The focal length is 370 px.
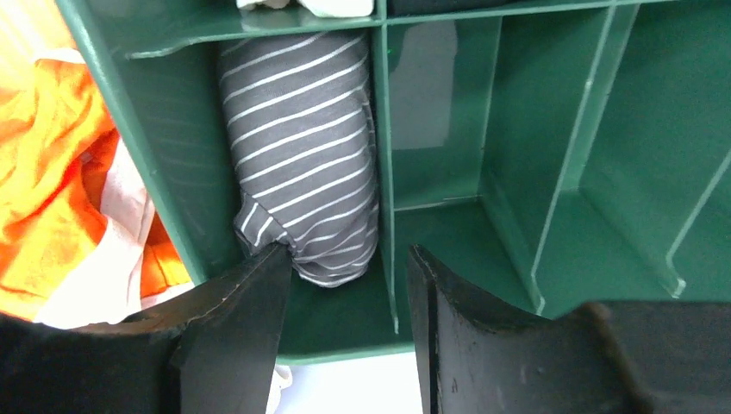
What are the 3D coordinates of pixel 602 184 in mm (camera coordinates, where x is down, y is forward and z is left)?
(-11, 191, -125)

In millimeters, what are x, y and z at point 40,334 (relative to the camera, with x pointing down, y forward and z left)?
(13, 38, 33)

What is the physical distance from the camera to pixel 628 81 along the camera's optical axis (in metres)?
0.166

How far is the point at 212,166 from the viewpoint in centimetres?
12.5

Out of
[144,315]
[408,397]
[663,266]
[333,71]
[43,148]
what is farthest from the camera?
[408,397]

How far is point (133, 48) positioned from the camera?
8.3 centimetres

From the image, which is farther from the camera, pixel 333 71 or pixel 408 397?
pixel 408 397

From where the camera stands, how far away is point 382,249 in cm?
16.0

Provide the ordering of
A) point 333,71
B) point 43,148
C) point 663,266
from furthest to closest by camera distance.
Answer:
point 663,266 > point 43,148 > point 333,71

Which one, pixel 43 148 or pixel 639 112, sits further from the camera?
pixel 639 112

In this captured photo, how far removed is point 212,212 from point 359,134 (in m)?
0.057

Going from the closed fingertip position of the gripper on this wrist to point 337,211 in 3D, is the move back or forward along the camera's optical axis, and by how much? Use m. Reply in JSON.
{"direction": "back", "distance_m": 0.021}

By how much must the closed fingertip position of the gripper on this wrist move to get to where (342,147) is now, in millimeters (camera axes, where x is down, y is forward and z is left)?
(-37, -29, 0)

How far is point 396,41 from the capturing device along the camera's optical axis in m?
0.159

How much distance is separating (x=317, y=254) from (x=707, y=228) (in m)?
0.188

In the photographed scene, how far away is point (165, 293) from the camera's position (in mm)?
181

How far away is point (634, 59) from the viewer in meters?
0.161

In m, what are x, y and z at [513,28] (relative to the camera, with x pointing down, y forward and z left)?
(-0.072, 0.150, -0.062)

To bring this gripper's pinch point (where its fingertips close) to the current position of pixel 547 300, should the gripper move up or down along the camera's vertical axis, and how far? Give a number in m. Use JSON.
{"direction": "down", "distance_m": 0.024}

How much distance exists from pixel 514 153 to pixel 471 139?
0.103 ft

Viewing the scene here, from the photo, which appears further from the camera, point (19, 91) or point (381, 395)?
point (381, 395)

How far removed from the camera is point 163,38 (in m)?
0.090

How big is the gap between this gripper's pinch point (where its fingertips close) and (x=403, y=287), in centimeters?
3.6

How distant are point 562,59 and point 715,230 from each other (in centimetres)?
13.1

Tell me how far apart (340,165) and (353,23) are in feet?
0.145

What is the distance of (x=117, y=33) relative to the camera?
3.11 inches

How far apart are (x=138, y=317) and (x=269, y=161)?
0.195 ft
